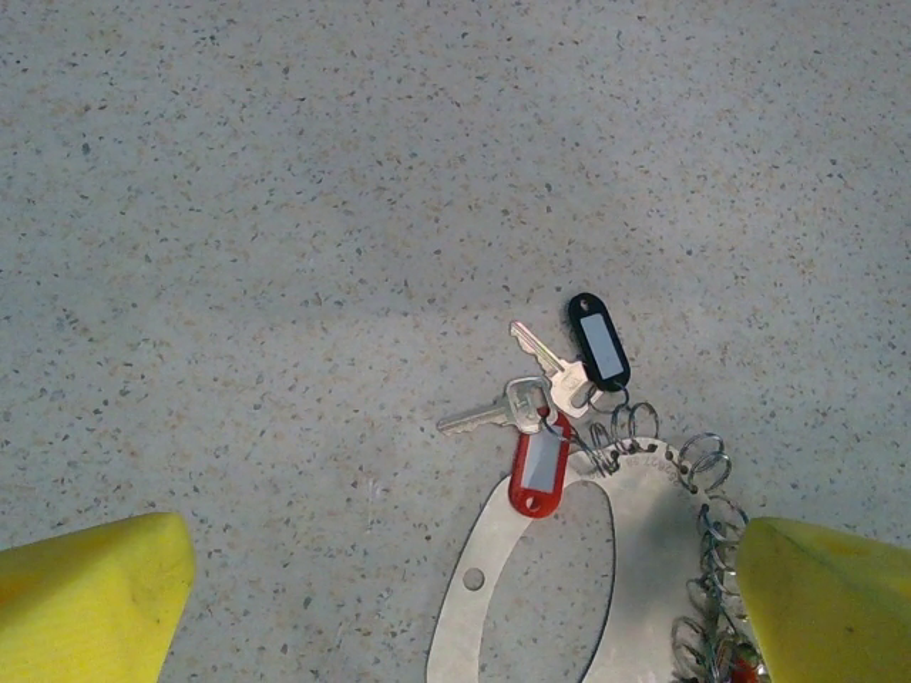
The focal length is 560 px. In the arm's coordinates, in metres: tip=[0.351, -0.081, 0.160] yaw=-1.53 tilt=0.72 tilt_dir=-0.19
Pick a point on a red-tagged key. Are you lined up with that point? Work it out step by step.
Red-tagged key: pixel (541, 463)
Going straight down, the gripper lands at: (396, 496)
Offset right in the picture ~ 0.064 m
Offset up in the picture ~ 0.014 m
Picture right, in the arm's axes = (cos(yaw), sin(yaw)) = (cos(-1.53), sin(-1.53)) = (0.041, -0.999)
Picture up, in the arm's axes = (-sin(yaw), cos(yaw)) = (0.999, 0.041)
Move = offset right * picture right + offset up * picture up = 0.064 * (0.041, -0.999) + 0.014 * (0.999, 0.041) = (0.017, -0.063) m
Goal = tip + move = (0.351, -0.081) + (0.017, -0.063) = (0.368, -0.144) m
Length of the move = sqrt(0.017**2 + (-0.063)**2) = 0.065 m
Lined up (within 0.02 m)? 0.065 >= 0.02, so no
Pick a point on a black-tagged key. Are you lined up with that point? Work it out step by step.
Black-tagged key: pixel (599, 342)
Going straight down, the gripper lands at: (396, 496)
Offset right in the picture ~ 0.092 m
Offset up in the picture ~ 0.070 m
Picture right, in the arm's axes = (cos(yaw), sin(yaw)) = (cos(-1.53), sin(-1.53)) = (0.041, -0.999)
Picture up, in the arm's axes = (-sin(yaw), cos(yaw)) = (0.999, 0.041)
Move = offset right * picture right + offset up * picture up = 0.092 * (0.041, -0.999) + 0.070 * (0.999, 0.041) = (0.074, -0.089) m
Goal = tip + move = (0.351, -0.081) + (0.074, -0.089) = (0.425, -0.170) m
Length of the move = sqrt(0.074**2 + (-0.089)**2) = 0.116 m
Lined up (within 0.02 m)? 0.116 >= 0.02, so no
